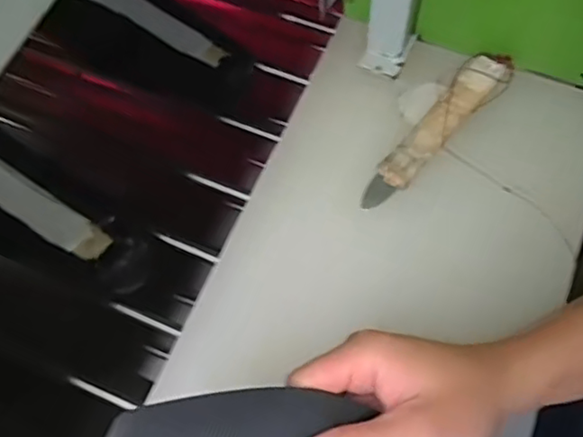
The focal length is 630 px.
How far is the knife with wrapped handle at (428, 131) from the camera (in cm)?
48.6
